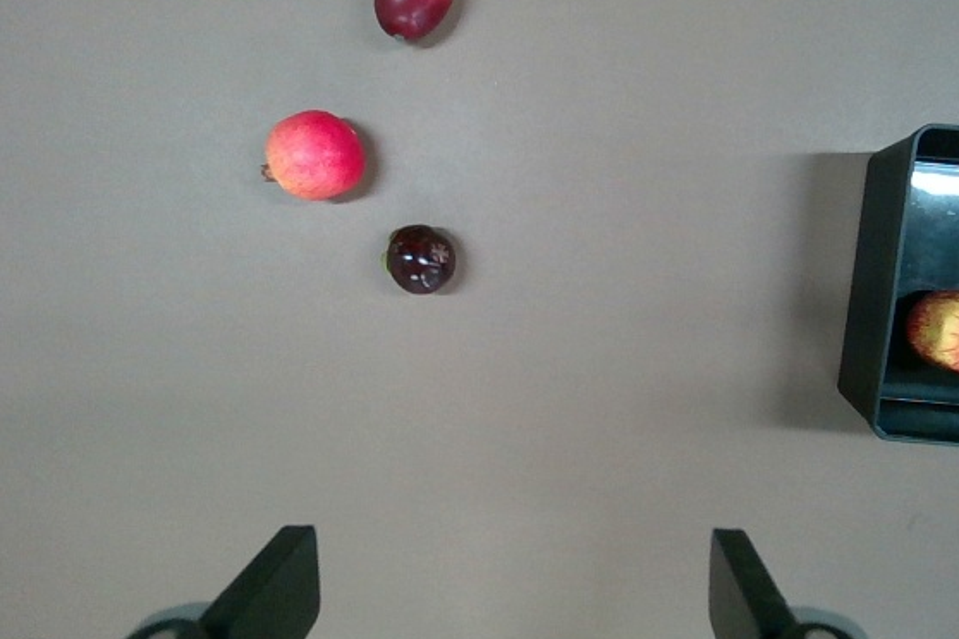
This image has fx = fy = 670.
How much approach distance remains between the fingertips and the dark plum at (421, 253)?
~409 mm

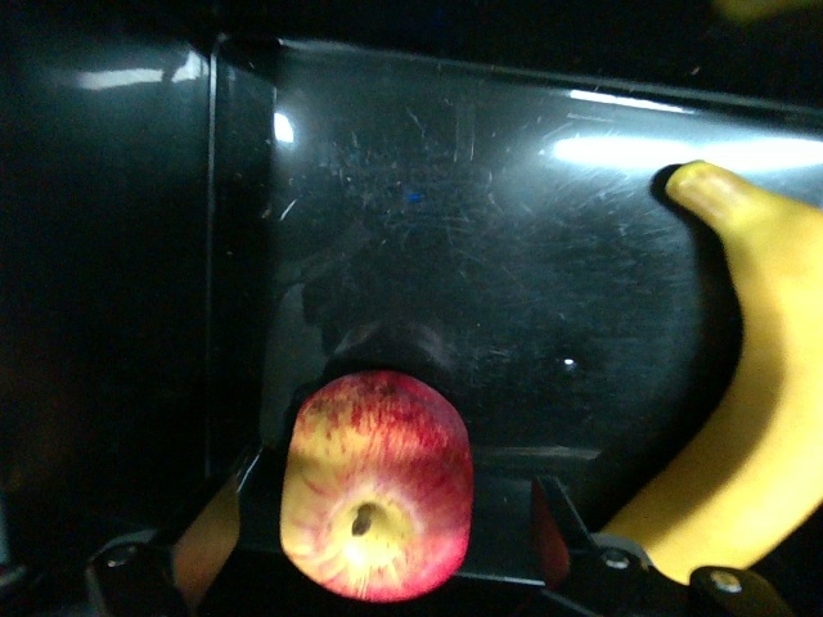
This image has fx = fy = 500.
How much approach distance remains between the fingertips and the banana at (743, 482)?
~12 mm

